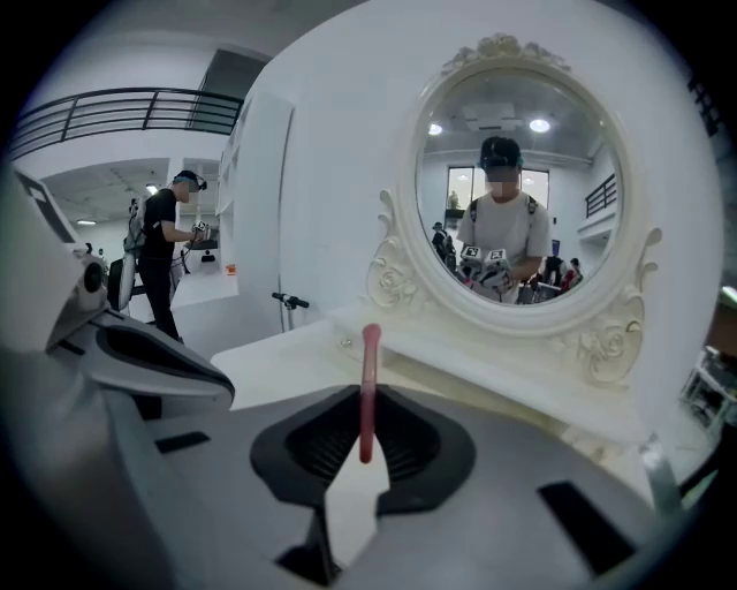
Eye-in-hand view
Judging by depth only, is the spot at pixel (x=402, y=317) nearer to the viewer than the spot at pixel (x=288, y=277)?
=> Yep.
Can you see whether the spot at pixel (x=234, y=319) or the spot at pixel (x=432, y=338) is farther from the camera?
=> The spot at pixel (x=234, y=319).
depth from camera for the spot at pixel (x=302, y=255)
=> 748 mm.
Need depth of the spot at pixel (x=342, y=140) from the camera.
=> 482 mm.
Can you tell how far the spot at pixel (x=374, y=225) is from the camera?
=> 461 mm.
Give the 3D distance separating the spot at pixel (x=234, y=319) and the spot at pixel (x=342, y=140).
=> 995 mm.
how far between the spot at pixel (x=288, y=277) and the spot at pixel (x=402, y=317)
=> 699 mm.
